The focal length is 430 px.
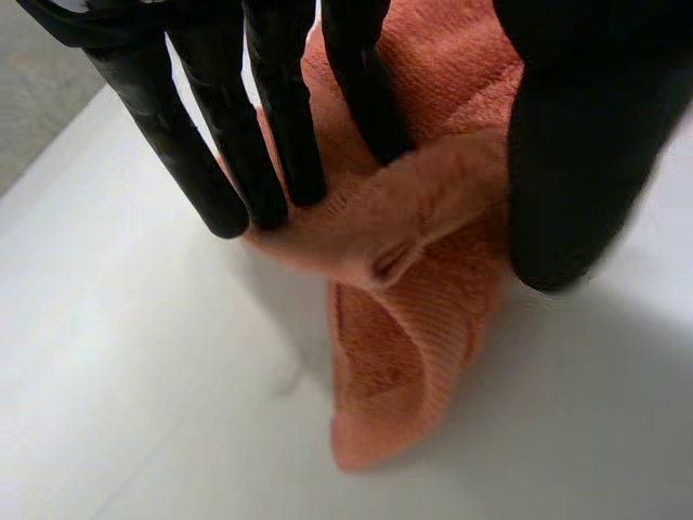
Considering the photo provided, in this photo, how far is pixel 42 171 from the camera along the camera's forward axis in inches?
19.49

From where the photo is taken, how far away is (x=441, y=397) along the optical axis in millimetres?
107

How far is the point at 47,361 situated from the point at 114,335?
6.0 cm

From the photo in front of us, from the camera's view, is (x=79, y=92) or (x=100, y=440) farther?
(x=79, y=92)

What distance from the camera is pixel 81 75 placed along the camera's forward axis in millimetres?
554

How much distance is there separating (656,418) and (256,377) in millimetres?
123

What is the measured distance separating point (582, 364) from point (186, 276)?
0.584ft

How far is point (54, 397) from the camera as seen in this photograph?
22.3 cm

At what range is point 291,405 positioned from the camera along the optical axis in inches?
5.74

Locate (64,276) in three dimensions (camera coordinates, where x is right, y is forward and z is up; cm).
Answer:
(-19.8, 29.4, -0.9)

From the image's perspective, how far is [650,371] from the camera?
10.1 centimetres

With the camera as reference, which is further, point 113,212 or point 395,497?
point 113,212

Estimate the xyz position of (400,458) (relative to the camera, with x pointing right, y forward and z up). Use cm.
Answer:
(1.4, 11.6, -5.4)

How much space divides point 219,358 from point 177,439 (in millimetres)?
34

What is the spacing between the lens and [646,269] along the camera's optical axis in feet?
0.36

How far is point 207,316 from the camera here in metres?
0.19

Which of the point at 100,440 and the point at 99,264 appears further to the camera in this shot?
the point at 99,264

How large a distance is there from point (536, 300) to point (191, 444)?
0.437 ft

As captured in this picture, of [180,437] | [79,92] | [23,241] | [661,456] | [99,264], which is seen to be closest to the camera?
[661,456]

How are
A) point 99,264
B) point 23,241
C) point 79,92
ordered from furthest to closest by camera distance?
point 79,92
point 23,241
point 99,264

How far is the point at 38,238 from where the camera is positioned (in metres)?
0.37

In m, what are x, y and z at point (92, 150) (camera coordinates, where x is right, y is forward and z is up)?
(-0.260, 0.430, 0.116)
